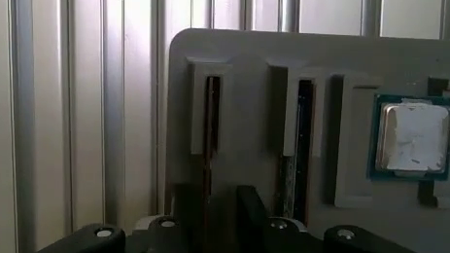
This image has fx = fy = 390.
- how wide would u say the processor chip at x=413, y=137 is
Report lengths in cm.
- It's about 3cm across.
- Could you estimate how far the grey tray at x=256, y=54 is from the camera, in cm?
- The grey tray at x=256, y=54 sits about 17cm away.
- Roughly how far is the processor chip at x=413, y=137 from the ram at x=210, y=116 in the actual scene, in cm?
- Straight line: 9cm.
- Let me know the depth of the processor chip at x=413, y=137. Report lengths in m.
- It's about 0.16m away.
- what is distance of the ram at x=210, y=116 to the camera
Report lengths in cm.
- Roughly 15cm from the viewpoint.
